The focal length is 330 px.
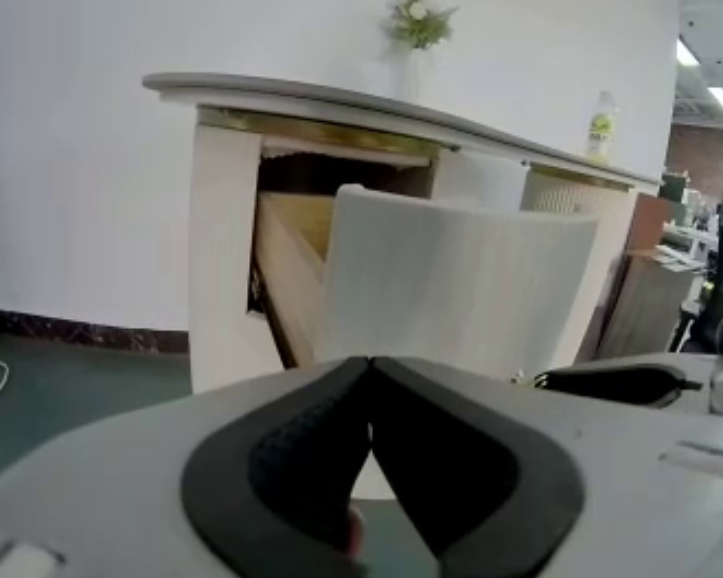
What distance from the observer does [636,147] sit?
1.252m

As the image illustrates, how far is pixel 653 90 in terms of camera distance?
115.2cm

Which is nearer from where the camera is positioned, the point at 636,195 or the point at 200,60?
the point at 200,60

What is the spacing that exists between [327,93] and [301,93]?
2.1cm

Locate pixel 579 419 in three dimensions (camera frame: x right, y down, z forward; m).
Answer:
(0.051, 0.034, 0.072)

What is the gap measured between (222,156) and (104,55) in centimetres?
61.0

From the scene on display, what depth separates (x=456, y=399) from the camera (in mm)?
89

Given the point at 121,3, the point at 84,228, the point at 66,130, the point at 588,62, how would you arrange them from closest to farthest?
the point at 121,3 → the point at 66,130 → the point at 84,228 → the point at 588,62

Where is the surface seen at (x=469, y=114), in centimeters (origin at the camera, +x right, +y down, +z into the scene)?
(34.4, -53.2, 90.3)

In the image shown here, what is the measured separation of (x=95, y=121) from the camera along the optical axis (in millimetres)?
604

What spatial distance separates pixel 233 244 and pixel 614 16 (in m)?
1.757

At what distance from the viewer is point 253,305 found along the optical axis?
0.411m

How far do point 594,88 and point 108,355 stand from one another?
6.512 ft

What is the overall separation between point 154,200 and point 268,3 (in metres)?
0.575

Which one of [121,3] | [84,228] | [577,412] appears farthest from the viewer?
[84,228]

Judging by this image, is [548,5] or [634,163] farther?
[634,163]

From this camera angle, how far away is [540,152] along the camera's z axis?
417 mm

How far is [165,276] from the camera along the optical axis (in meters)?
0.832

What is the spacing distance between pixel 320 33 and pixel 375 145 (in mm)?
602

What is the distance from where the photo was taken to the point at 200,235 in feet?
1.350

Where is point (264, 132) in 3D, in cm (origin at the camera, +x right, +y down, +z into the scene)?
(-10.5, -16.1, 31.5)

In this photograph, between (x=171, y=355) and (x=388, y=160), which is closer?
(x=388, y=160)

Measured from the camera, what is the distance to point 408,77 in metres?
0.700
